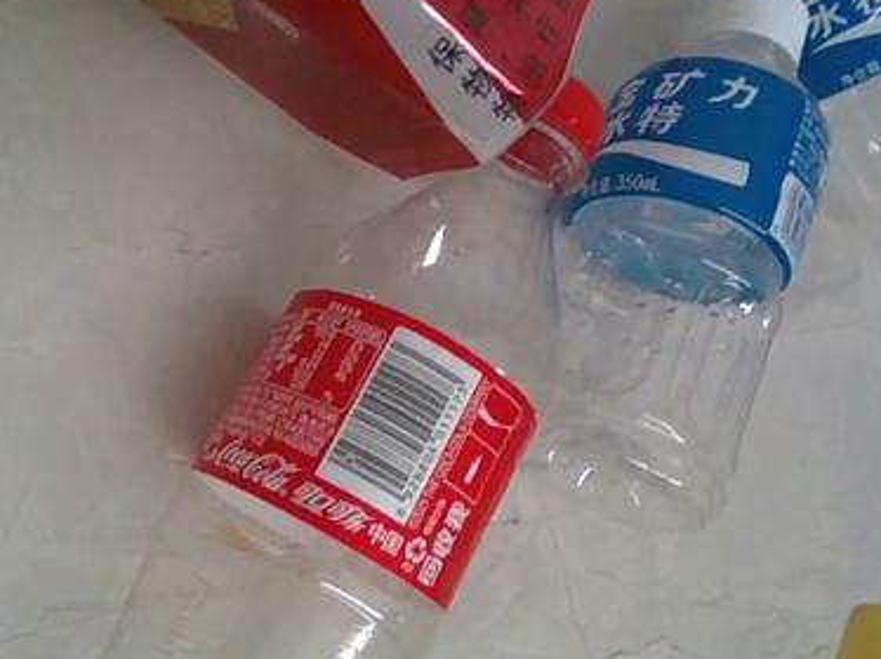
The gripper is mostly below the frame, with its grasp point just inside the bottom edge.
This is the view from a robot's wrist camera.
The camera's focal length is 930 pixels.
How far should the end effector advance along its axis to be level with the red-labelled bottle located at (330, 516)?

About 2.7 inches.

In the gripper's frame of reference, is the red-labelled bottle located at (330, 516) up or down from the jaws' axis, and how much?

1.4 inches down.

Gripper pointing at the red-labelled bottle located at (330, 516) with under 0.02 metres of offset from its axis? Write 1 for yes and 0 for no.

0

